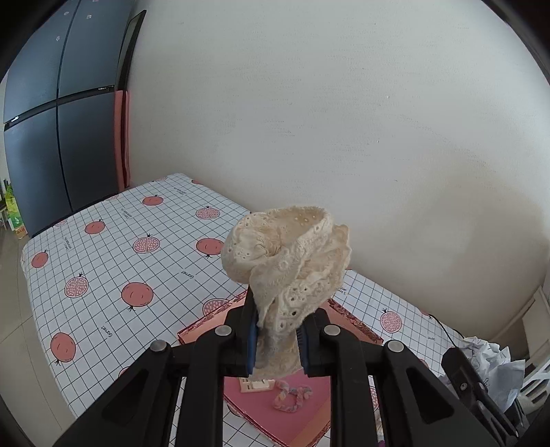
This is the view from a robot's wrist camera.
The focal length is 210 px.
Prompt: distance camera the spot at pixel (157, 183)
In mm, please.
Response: About 703 millimeters

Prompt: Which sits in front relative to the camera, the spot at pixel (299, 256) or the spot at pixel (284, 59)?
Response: The spot at pixel (299, 256)

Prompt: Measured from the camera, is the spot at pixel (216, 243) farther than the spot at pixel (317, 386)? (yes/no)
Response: Yes

